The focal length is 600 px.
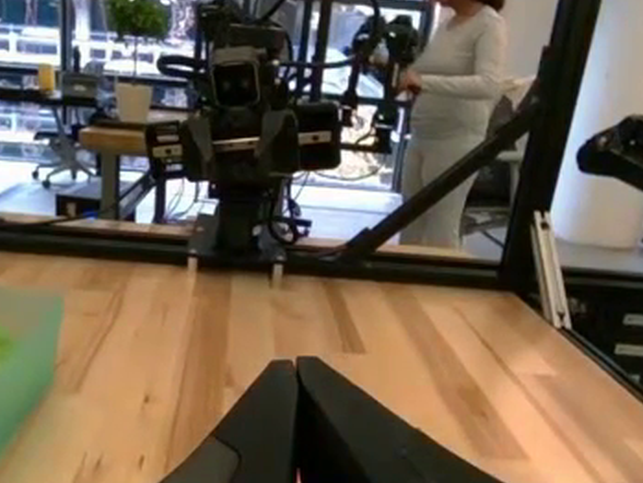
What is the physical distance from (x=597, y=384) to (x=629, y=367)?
29.9cm

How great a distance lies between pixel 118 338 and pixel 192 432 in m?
0.156

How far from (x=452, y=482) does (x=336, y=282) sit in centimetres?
68.9

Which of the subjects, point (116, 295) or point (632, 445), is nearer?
point (632, 445)

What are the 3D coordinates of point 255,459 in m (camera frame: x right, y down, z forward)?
(-0.007, 0.024, 0.065)

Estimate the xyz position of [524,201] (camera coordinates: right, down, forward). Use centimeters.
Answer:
(24.6, -4.7, 78.6)

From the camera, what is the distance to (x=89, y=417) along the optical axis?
0.388m

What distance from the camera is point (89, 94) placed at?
313.5 cm

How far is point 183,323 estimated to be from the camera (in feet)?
1.844

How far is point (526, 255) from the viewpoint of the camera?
2.614ft

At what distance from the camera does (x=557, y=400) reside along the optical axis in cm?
52.7

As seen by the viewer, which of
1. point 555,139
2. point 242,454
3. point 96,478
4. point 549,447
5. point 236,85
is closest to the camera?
point 242,454

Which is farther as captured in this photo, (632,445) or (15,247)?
(15,247)

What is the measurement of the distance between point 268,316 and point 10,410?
0.299m

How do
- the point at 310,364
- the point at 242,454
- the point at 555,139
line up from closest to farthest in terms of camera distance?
the point at 242,454 < the point at 310,364 < the point at 555,139

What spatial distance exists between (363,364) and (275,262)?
23.9cm

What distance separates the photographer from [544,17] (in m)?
3.484

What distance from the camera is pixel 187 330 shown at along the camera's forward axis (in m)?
0.545

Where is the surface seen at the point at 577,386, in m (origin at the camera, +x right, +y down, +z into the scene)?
(0.226, 0.130, 0.561)

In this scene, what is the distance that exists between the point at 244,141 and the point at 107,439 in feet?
1.050

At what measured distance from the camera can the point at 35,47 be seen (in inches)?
142.93

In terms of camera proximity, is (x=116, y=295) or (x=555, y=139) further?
(x=555, y=139)

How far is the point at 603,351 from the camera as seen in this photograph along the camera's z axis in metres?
0.818
